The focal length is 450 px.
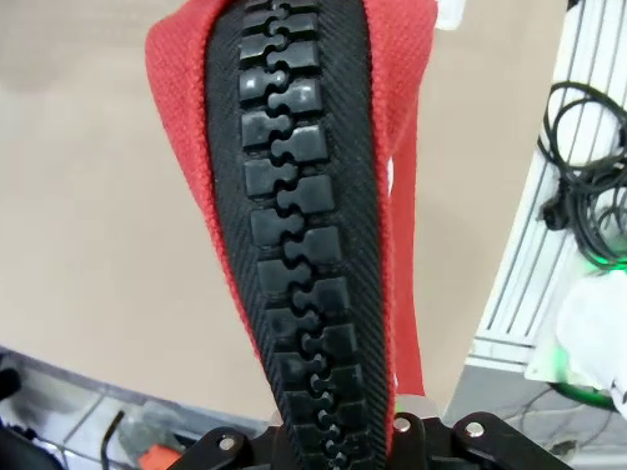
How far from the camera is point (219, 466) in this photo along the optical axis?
9.6 cm

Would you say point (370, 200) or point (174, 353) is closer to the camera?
point (370, 200)

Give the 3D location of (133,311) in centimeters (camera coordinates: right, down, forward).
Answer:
(-18.9, 7.9, 44.3)

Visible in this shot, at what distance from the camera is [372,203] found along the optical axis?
0.066 meters

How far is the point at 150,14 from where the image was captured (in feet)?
1.149

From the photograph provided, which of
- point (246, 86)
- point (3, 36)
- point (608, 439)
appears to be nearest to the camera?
point (246, 86)

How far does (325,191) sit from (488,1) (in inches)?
14.32

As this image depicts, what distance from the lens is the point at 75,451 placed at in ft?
5.706

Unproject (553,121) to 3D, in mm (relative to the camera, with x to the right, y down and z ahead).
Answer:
(289, -139, 483)

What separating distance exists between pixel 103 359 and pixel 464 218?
41.4 cm

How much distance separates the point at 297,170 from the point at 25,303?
0.519 m

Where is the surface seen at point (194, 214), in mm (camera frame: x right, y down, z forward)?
(-109, -19, 406)

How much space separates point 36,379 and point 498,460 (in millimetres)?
2038

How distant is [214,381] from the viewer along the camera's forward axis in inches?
18.29

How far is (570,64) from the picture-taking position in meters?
0.464

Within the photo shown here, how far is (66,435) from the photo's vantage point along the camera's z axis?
5.585 feet

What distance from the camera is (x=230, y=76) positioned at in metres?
0.068

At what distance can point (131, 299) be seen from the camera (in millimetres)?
439

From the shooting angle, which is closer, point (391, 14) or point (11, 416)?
point (391, 14)

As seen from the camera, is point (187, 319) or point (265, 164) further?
point (187, 319)

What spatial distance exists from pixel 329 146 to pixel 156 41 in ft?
0.151

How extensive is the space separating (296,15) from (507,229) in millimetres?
377

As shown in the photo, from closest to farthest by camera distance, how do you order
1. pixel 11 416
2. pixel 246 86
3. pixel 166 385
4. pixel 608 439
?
pixel 246 86
pixel 166 385
pixel 608 439
pixel 11 416
